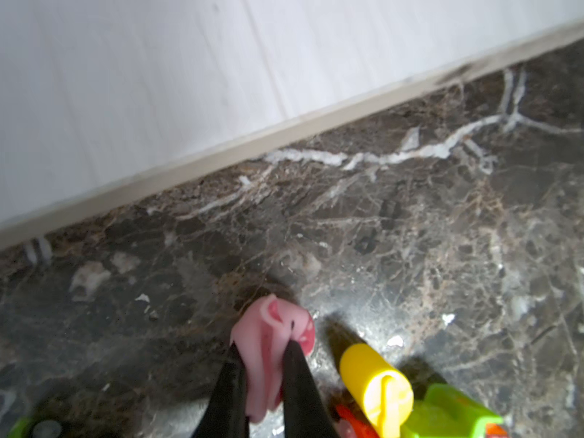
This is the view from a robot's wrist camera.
Question: How far does the camera sit from the surface at (503,287)? Answer in centimetres. A rough figure will do. Just the number.
Answer: 14

Question: Find the depth of the surface at (54,410). Answer in centimetres. A rough figure will do. Just the number.
Answer: 9

Question: depth of the surface at (494,353)
Answer in centimetres. A rough figure will do. Just the number.
Answer: 13

Question: How far is the surface at (360,421) from me, looking through this camera? Answer in centimetres. A rough figure will do. Just the number.
Answer: 11

Question: is the surface at (362,304) further away than 5.8 cm from cam
Answer yes or no.
Answer: yes

Question: i need the depth for the surface at (357,160)
Answer in centimetres. A rough figure will do. Just the number.
Answer: 12

Question: Depth estimate for the surface at (361,368), please. Answer in centimetres. A rough figure will do. Just the number.
Answer: 10

Question: how far between the surface at (360,421) and the surface at (503,287)
Answer in centimetres. A rough figure will do. Just the number.
Answer: 10

